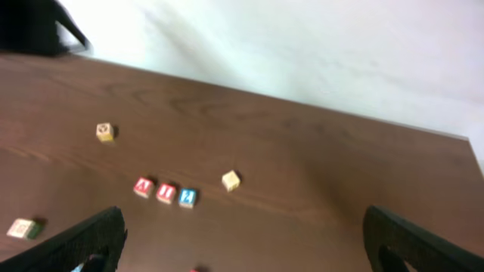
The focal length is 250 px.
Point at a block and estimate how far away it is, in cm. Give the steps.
Location: (144, 188)
Opposite edges: (139, 195), (148, 179)
Span in the image = sqrt((148 - 139)^2 + (195 - 179)^2) = 18 px
Real span ≈ 3.8 cm
Depth = focal length * real span / span in the image = 250 * 3.8 / 18 = 52.8 cm
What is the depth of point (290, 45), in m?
0.643
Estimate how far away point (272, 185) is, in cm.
59.7
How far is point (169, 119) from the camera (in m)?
0.679
